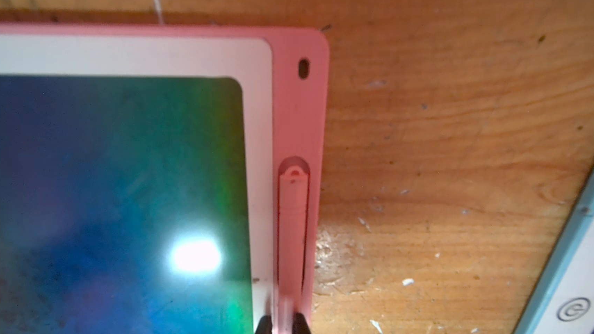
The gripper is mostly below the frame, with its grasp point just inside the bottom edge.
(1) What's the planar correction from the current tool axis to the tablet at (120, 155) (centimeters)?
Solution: The in-plane displacement from the gripper axis to the tablet at (120, 155) amounts to 5.3 centimeters to the left and 6.5 centimeters up.
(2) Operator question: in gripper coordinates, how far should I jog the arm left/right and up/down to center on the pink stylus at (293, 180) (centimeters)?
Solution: You'd move 0.2 centimeters to the right and 5.8 centimeters up.
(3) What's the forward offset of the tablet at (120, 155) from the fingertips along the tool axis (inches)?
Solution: The tablet at (120, 155): 0.3 inches.
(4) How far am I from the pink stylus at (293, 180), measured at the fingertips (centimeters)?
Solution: 5.9 centimeters in a straight line.
